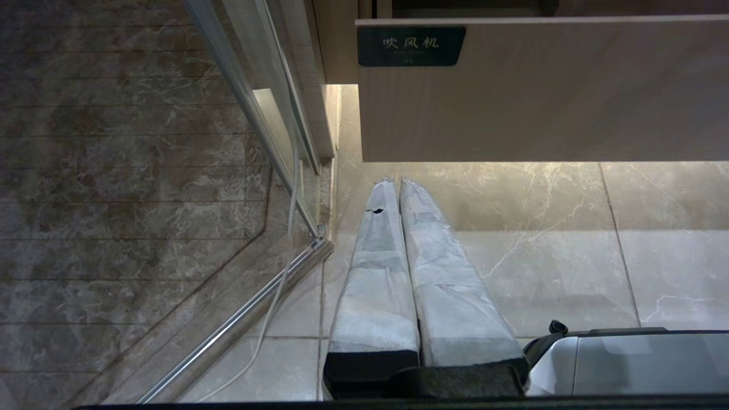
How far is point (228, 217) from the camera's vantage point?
73.3 cm

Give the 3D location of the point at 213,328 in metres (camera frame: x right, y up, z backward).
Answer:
(-0.267, -0.209, -0.651)

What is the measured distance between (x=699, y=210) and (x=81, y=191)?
1.29m

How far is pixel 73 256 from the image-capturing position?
0.70 m

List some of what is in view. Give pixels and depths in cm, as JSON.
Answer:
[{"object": "floor tiles", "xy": [558, 267], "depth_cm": 72.5}]

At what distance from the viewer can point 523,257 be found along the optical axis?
28.85 inches

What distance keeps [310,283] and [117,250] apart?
376 millimetres

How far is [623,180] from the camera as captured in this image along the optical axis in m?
0.80

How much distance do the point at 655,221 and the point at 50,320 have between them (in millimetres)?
1193

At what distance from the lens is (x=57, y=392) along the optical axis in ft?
2.03

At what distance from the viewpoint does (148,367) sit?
0.63 metres

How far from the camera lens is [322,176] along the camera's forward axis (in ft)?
2.44

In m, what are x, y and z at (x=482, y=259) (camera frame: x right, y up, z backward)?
(0.233, -0.098, -0.731)

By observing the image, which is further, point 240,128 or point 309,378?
point 240,128

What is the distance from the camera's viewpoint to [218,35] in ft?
0.83

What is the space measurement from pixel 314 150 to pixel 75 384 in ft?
1.89

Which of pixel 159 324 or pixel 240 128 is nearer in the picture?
pixel 159 324
